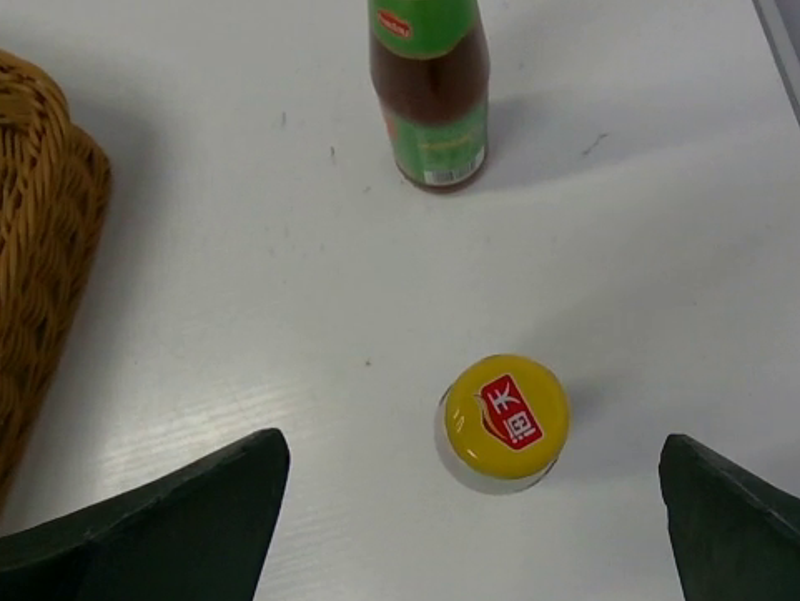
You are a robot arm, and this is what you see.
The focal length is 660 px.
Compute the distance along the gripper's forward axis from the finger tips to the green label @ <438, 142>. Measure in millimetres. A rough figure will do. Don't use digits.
One hundred ninety-seven millimetres
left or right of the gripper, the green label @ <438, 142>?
Left
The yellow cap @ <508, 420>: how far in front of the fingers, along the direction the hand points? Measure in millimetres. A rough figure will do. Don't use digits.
Fifty-one millimetres
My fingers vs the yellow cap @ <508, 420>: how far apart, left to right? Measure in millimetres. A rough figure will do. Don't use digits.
Ten millimetres to the right
